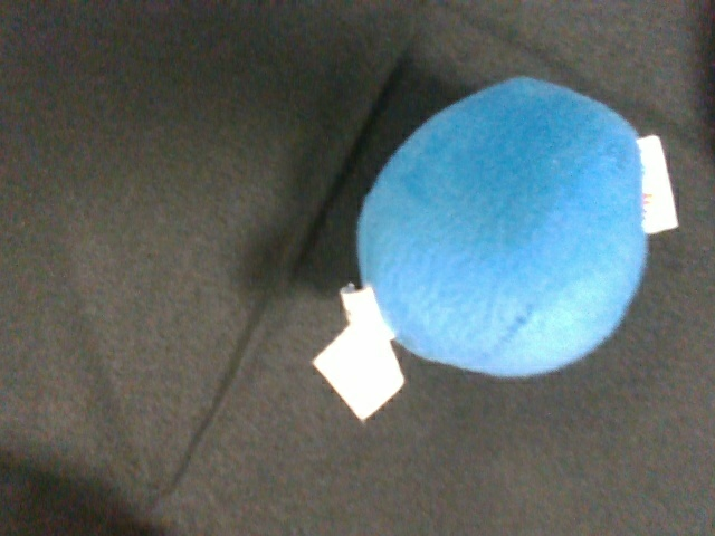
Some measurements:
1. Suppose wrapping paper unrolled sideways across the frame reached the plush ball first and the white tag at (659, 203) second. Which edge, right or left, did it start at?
left
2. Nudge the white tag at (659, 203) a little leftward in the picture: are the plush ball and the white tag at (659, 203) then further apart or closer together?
closer together
